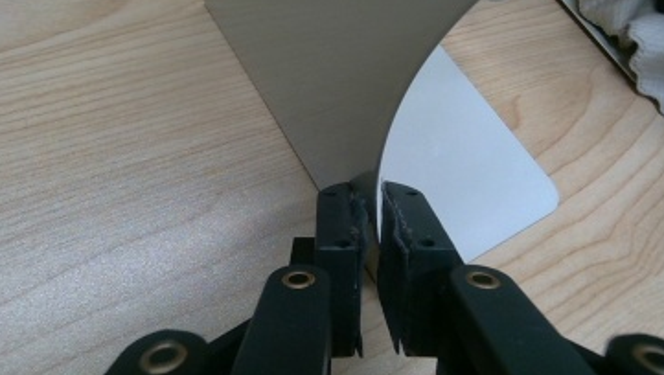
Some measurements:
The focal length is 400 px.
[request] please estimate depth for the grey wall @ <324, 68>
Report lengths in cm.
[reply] The depth of the grey wall @ <324, 68> is 9.0 centimetres.
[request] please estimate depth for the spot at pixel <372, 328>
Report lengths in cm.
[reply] The depth of the spot at pixel <372, 328> is 10.4 centimetres.
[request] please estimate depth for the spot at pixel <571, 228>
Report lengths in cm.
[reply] The depth of the spot at pixel <571, 228> is 14.4 centimetres.
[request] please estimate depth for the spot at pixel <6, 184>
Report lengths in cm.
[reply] The depth of the spot at pixel <6, 184> is 10.8 centimetres.
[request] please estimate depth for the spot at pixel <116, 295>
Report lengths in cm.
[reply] The depth of the spot at pixel <116, 295> is 10.1 centimetres.
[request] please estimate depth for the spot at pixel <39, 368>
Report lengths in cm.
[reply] The depth of the spot at pixel <39, 368> is 9.0 centimetres.
